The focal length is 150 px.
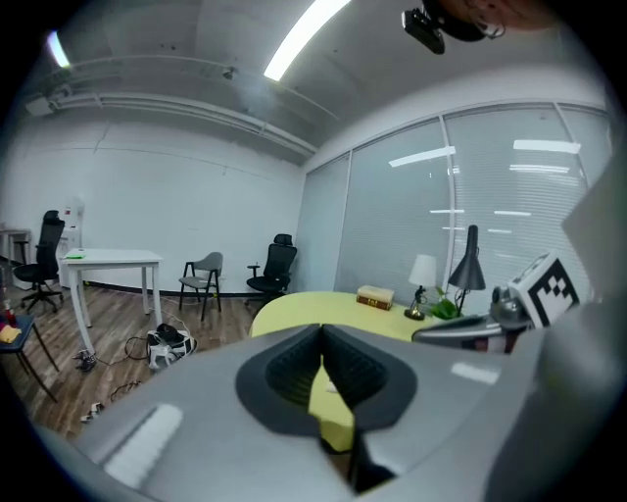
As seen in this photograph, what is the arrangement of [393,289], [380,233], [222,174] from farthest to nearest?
1. [222,174]
2. [380,233]
3. [393,289]

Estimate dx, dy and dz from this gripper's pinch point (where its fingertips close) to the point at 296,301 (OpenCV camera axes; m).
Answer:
(-0.128, 0.253, 0.726)

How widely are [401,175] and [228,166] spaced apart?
2.487 meters

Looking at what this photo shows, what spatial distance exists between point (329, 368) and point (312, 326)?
35 mm

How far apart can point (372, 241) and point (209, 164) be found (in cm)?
264.2

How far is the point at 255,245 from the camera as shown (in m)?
2.414

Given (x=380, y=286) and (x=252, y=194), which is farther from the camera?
(x=252, y=194)

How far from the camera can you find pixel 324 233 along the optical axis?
77.98 inches

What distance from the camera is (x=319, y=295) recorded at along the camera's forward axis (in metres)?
1.014

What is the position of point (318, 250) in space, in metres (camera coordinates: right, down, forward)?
(0.030, 0.014, 2.040)

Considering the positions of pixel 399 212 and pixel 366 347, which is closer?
pixel 366 347

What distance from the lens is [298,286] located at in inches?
93.57

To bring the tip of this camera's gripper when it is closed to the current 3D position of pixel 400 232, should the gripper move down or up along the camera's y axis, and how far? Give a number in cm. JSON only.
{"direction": "up", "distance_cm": 19.5}

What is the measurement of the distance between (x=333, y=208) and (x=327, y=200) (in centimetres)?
19.8

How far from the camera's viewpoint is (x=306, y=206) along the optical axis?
97.56 inches

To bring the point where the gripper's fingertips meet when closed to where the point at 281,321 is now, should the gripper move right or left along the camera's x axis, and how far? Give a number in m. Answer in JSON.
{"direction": "left", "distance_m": 0.157}

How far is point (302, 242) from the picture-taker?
2439 millimetres

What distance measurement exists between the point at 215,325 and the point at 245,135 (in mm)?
2997

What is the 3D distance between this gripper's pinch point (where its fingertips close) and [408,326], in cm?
77.6

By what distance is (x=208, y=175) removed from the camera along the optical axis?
1872mm

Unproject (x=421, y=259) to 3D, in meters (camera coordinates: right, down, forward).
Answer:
(0.612, 0.058, 0.754)

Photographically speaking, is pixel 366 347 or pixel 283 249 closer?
pixel 366 347

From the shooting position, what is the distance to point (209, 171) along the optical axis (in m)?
1.868

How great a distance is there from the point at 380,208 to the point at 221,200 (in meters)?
2.272

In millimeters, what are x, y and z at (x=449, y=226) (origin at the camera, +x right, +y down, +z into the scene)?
(947, -161, 840)

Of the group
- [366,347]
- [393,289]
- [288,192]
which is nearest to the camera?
[366,347]

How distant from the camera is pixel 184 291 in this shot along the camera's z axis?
5.968ft
